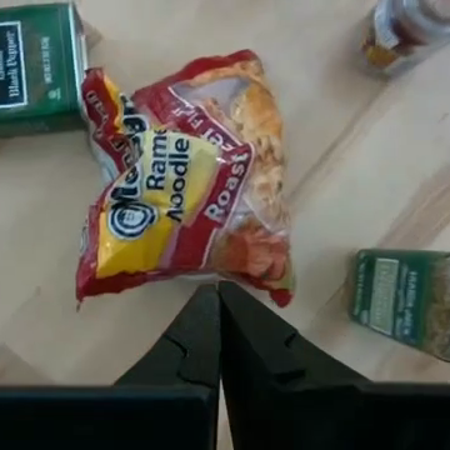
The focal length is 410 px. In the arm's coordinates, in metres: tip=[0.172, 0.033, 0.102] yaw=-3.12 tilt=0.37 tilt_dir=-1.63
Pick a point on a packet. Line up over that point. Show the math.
Packet: at (189, 218)
Going straight down, the gripper lands at: (194, 272)
Offset right in the image ≈ -0.002 m
Offset up in the image ≈ 0.025 m
Image right, in the arm's axes = (cos(yaw), sin(yaw)) = (cos(-3.12), sin(-3.12)) = (-1.000, -0.022)
Image up, in the arm's axes = (-sin(yaw), cos(yaw)) = (0.022, -1.000)
Move = offset right * image right + offset up * image up = -0.002 * (-1.000, -0.022) + 0.025 * (0.022, -1.000) = (0.003, -0.025) m
Goal = tip + move = (0.172, 0.033) + (0.003, -0.025) = (0.175, 0.008) m
Length of the move = sqrt(0.003^2 + (-0.025)^2) = 0.025 m
Lined up before the move (within 0.02 m)? 0.025 >= 0.02, so no
